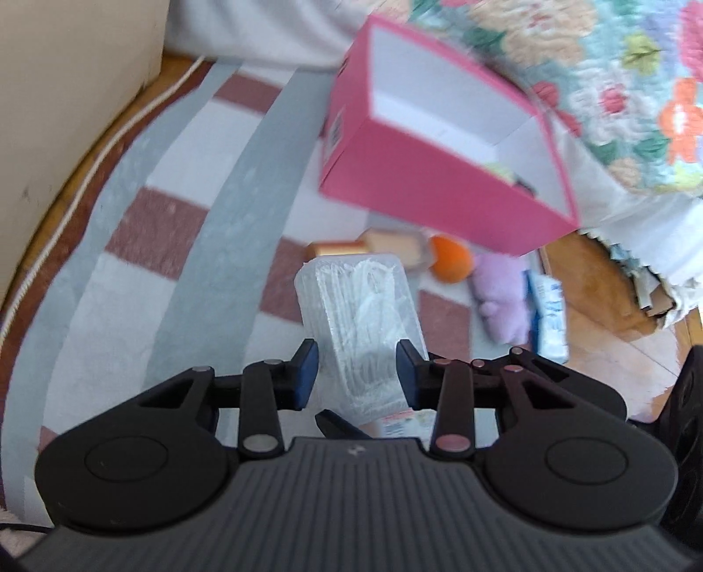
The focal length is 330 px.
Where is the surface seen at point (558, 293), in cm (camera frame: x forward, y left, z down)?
(38.1, -27.6, 2.7)

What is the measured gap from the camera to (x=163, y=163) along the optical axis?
241 mm

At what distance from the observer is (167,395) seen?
0.245 ft

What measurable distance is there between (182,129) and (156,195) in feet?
0.28

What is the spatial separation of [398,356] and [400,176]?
0.590 feet

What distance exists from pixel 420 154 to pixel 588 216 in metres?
0.43

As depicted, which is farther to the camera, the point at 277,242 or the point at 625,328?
the point at 625,328

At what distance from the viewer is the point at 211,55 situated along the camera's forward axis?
316 mm

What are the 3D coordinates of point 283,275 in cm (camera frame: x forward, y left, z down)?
(25.0, 5.4, 0.2)

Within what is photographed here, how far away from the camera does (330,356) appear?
0.506 feet

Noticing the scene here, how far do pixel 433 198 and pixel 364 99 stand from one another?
11.4 centimetres

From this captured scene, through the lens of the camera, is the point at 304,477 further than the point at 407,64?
No

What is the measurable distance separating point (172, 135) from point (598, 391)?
0.38 metres

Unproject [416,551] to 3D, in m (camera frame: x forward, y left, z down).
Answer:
(0.034, -0.009, 0.041)

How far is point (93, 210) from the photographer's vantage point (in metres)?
0.20

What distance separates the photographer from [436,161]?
251 millimetres

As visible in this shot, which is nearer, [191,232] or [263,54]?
[191,232]

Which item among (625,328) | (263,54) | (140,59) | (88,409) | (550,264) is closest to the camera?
(88,409)

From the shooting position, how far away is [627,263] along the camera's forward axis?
632 mm

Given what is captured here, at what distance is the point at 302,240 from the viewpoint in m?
0.27

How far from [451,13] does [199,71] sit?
1.105 ft

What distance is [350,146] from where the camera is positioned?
243 millimetres

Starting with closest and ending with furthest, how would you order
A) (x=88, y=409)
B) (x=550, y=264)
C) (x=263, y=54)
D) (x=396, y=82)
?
(x=88, y=409) → (x=263, y=54) → (x=396, y=82) → (x=550, y=264)
